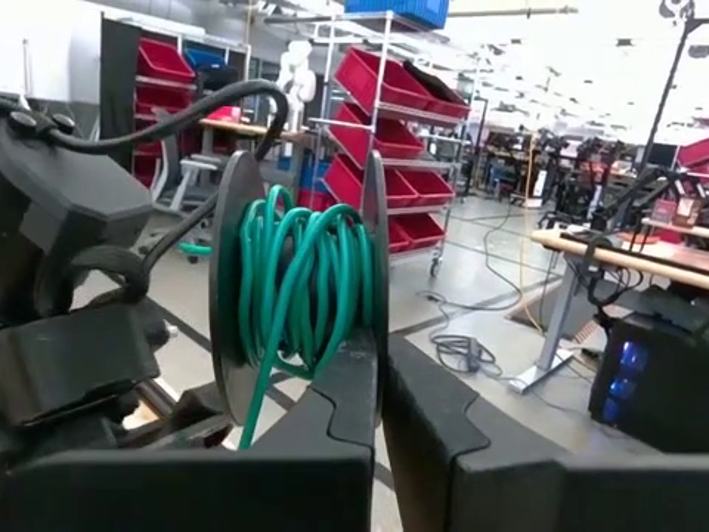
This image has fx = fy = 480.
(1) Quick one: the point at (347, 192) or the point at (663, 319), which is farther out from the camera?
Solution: the point at (347, 192)
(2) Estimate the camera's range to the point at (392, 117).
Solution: around 9.7 feet
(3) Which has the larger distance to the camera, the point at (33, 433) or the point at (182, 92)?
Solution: the point at (182, 92)
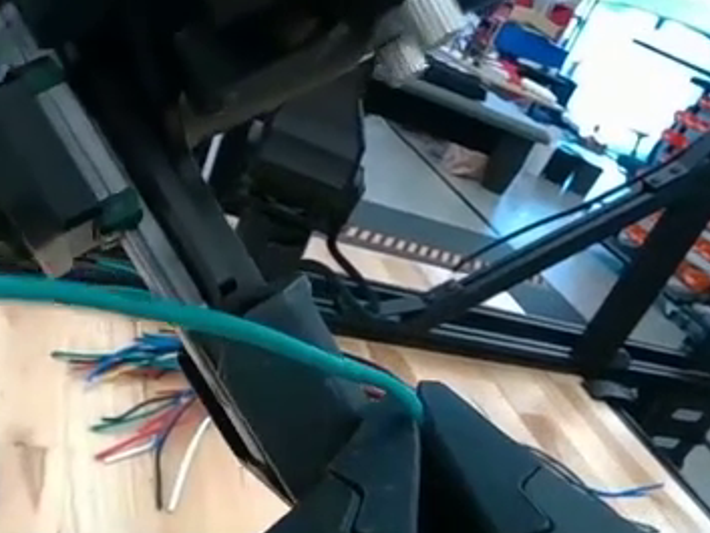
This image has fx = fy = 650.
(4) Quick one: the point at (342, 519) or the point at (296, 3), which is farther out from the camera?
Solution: the point at (296, 3)
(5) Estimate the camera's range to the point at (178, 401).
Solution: around 1.2 feet
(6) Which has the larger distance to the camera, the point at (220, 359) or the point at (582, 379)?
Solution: the point at (582, 379)
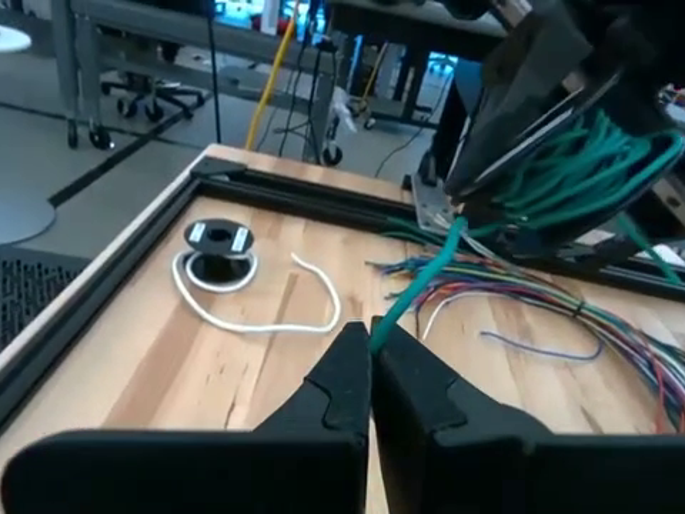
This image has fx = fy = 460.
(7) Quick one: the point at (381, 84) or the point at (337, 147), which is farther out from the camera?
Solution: the point at (381, 84)
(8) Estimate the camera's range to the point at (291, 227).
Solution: around 1.8 feet
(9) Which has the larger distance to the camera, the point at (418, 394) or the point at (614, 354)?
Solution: the point at (614, 354)
